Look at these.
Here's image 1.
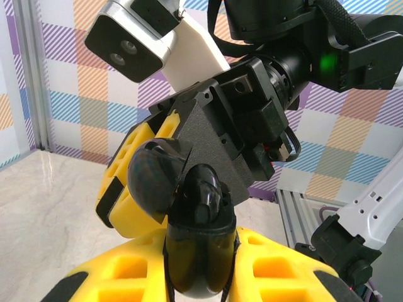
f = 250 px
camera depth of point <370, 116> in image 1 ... 24 in
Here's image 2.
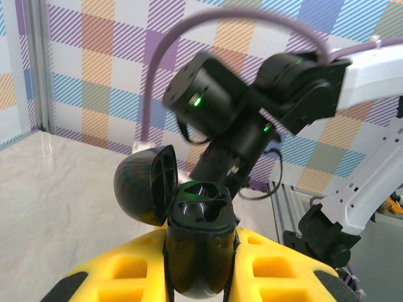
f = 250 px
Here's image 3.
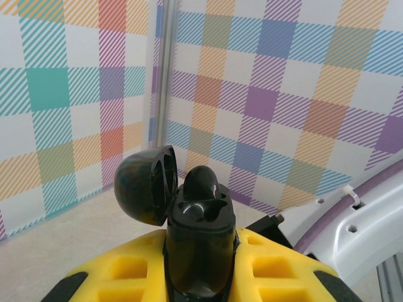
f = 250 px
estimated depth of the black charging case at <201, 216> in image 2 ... 3 in
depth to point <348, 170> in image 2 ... 29 in
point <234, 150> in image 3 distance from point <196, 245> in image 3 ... 30 in
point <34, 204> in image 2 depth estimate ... 19 in
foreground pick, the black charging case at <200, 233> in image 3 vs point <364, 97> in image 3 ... the black charging case at <200, 233> in image 3
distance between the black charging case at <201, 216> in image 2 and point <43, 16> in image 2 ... 31 in
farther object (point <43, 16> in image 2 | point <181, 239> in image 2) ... point <43, 16> in image 2
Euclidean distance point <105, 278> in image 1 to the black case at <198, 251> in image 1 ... 1 in
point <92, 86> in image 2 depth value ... 29 in
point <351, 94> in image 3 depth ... 24 in
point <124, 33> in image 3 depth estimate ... 26 in
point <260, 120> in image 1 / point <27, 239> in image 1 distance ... 20 in
